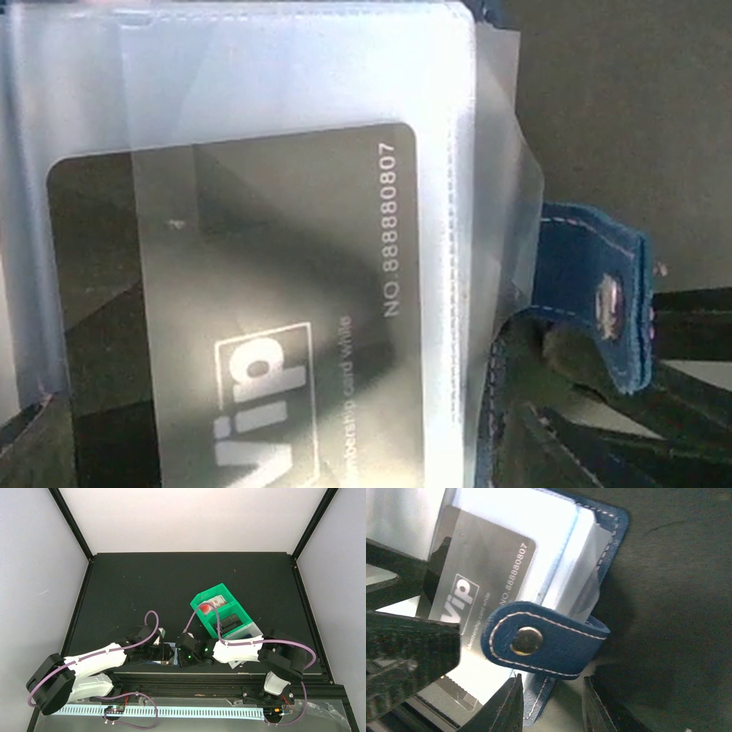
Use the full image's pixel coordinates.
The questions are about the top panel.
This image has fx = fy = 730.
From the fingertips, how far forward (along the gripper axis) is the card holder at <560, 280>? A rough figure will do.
The fingertips would draw even with the card holder at <560, 280> after a forward move of 4 cm.
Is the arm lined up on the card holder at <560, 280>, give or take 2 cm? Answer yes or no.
No.
